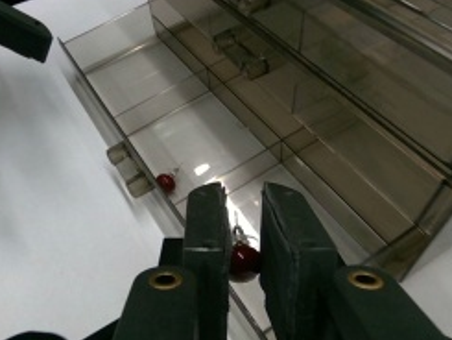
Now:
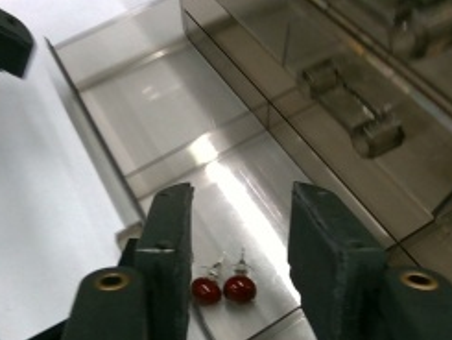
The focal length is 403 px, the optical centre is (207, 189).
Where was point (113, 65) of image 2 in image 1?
[105, 57]
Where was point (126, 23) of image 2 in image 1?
[112, 27]
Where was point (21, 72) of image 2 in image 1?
[43, 59]
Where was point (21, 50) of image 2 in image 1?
[44, 42]
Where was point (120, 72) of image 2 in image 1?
[111, 62]
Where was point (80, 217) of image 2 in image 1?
[84, 151]
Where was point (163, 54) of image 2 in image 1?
[140, 48]
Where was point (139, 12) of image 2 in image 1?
[122, 18]
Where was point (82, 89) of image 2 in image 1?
[86, 73]
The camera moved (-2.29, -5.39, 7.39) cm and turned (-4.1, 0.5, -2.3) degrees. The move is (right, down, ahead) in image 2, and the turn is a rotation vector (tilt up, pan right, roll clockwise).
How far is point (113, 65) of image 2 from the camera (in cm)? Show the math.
Same point in image 1: (105, 57)
Lens distortion: small
With the camera's turn undone = (105, 57) rotated by (4.1, -0.5, 2.3) degrees = (105, 20)
Shift in y = 20 - 65 = -45 px
Pixels from centre = 20 - 189 = -169 px
Depth = (focal length · move down - pixels from centre · move ahead) / shift = (403 · (-5.39) - (-169) · 7.39) / (-45) = (-2172.17 - (-1248.91)) / (-45) = -923.26 / (-45) = 20.5 cm
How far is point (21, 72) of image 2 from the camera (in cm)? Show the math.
Same point in image 1: (43, 59)
Lens distortion: small
With the camera's turn undone = (43, 59) rotated by (4.1, -0.5, 2.3) degrees = (41, 19)
Shift in y = 19 - 72 = -53 px
Pixels from centre = 19 - 189 = -170 px
Depth = (focal length · move down - pixels from centre · move ahead) / shift = (403 · (-5.39) - (-170) · 7.39) / (-53) = (-2172.17 - (-1256.3)) / (-53) = -915.87 / (-53) = 17.3 cm
